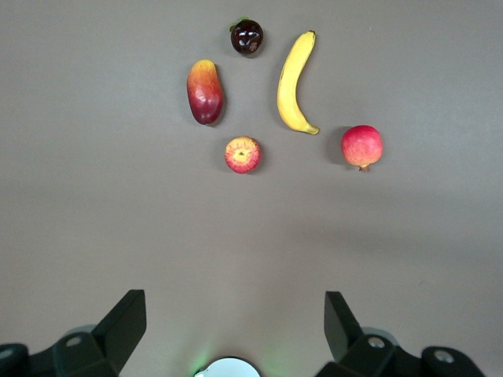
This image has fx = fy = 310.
Input: For a two-finger grasp, how wide is the red fruit at pixel (362, 143) in mm?
Output: 75 mm
Input: please estimate depth for the red fruit at pixel (362, 143)
Report lengths in mm.
Output: 550 mm
